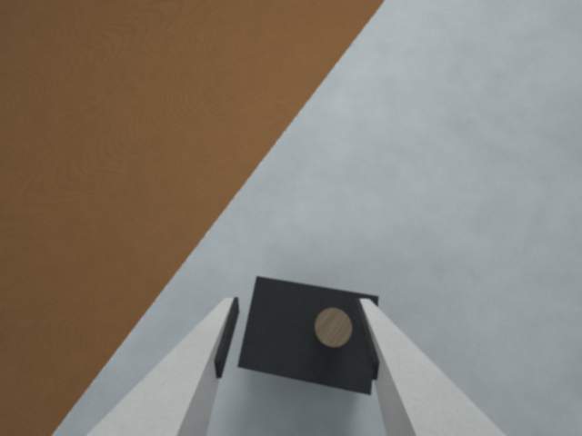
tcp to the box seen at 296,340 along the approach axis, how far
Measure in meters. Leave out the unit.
0.102

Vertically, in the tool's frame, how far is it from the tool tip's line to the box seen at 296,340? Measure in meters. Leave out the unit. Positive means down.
0.112

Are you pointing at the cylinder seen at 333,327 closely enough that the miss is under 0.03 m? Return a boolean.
false

